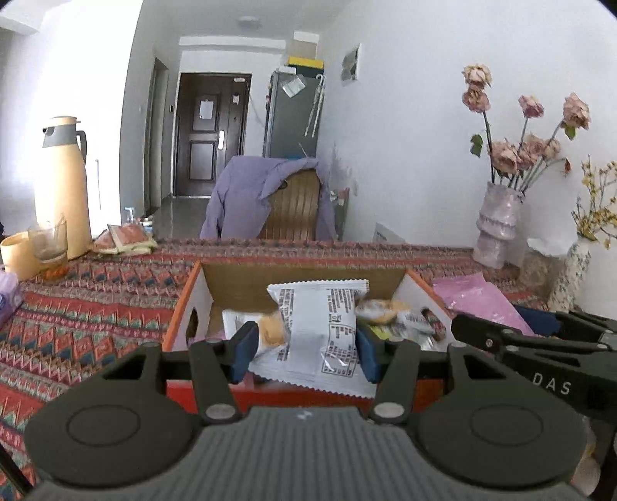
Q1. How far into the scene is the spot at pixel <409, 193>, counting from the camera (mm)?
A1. 1379 mm

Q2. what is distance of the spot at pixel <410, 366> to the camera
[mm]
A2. 81 mm

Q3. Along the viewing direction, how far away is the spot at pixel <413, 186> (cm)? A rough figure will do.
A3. 135 cm

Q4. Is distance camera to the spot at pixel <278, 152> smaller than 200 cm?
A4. no

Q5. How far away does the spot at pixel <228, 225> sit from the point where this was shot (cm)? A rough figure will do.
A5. 122 cm

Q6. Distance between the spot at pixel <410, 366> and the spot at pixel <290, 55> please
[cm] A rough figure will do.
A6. 411 cm

